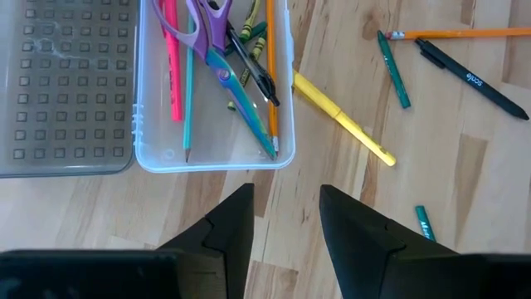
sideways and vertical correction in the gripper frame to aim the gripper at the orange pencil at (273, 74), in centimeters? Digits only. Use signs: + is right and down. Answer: -0.5, -3.6
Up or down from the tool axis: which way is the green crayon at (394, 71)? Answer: up
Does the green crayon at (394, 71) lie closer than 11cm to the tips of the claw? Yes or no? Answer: No.
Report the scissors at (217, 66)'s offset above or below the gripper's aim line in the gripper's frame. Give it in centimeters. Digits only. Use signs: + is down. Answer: -4.4
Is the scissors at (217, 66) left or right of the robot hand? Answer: left
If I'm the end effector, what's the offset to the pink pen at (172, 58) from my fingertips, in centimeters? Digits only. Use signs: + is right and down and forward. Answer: -10.0, -5.2, 17.2
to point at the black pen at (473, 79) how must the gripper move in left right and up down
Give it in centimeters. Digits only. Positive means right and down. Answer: 20.6, -3.2
